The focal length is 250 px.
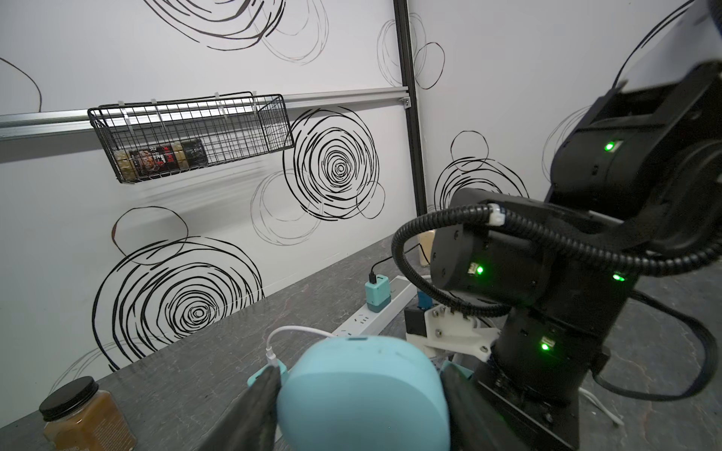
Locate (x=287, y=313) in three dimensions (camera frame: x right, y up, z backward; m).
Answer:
(-0.152, -0.170, -0.539)

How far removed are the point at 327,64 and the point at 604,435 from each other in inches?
32.19

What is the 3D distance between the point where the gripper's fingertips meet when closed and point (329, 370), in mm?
25

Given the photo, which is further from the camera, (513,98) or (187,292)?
(513,98)

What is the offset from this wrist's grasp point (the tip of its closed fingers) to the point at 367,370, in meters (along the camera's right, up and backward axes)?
(0.002, 0.012, 0.022)

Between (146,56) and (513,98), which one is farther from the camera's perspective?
(513,98)

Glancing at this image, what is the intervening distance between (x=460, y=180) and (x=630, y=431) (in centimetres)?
66.4

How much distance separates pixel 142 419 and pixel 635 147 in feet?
1.91

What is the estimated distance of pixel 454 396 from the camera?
0.253 ft

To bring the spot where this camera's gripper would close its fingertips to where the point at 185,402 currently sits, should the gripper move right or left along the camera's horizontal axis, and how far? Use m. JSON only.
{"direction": "left", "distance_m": 0.258}

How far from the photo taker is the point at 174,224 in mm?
544

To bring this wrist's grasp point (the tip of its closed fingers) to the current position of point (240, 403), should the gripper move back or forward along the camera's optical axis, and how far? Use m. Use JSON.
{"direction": "back", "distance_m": 0.022}

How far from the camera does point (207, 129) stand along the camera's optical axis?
522 mm

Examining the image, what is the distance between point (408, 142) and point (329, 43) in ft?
1.25

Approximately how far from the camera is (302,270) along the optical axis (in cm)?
71.8

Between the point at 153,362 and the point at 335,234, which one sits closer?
the point at 153,362

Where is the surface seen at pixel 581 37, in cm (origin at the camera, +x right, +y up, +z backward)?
(44.6, 35.8, -50.6)

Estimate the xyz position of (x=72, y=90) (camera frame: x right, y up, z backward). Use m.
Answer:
(-0.481, 0.219, -0.424)

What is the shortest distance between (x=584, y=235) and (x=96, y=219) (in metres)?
0.70

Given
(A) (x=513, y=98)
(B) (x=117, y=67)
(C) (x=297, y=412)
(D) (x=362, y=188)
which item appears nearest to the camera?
(C) (x=297, y=412)

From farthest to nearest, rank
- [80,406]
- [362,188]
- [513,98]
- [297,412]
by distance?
[362,188] > [513,98] > [80,406] > [297,412]

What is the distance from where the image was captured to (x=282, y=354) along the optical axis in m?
0.43

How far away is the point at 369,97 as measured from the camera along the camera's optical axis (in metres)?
0.76

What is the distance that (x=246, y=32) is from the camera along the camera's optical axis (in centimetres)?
56.6

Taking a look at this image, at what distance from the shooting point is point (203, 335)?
523 millimetres

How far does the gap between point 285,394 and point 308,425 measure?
0.42 inches

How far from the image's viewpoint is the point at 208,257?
58.9 centimetres
